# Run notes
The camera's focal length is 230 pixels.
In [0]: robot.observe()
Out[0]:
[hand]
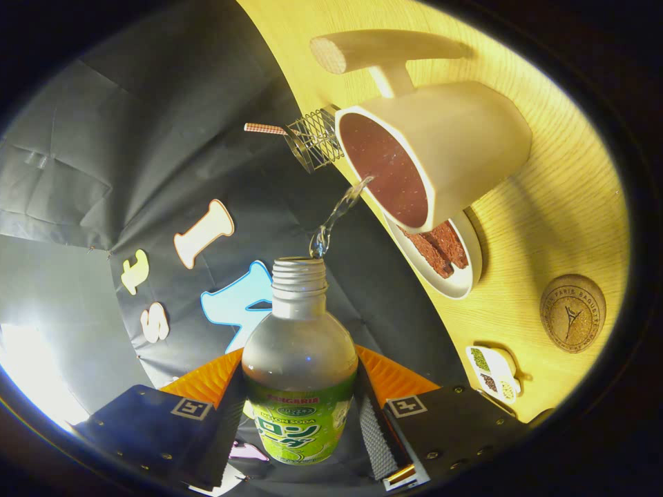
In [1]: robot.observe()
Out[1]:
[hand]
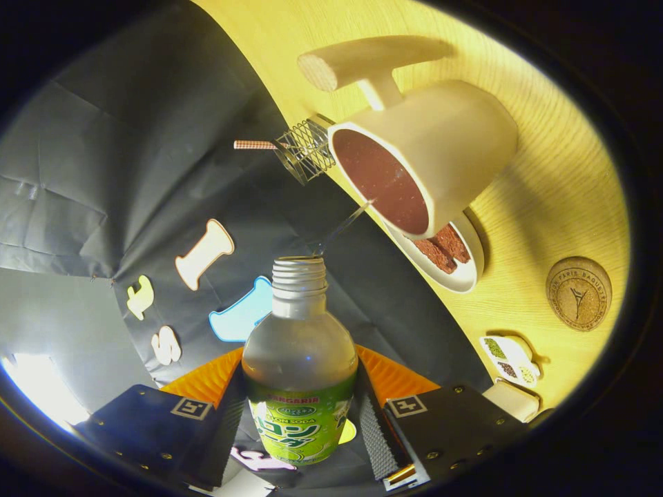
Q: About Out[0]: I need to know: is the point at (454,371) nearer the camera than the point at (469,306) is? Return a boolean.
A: false
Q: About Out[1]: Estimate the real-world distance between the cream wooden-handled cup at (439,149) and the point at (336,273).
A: 53.0 centimetres
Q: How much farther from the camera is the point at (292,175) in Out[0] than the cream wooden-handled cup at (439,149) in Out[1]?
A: 59.3 centimetres
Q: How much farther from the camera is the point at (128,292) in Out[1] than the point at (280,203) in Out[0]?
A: 11.9 centimetres
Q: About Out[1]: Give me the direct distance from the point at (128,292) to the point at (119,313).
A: 20.6 centimetres
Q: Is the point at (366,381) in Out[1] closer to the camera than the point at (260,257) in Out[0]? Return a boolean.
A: true
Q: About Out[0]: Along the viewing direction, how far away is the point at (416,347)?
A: 50.4 centimetres
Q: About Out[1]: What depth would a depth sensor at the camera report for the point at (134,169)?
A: 56.7 centimetres
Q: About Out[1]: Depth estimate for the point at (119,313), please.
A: 76.2 centimetres
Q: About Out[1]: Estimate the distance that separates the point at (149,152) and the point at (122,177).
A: 16.9 centimetres
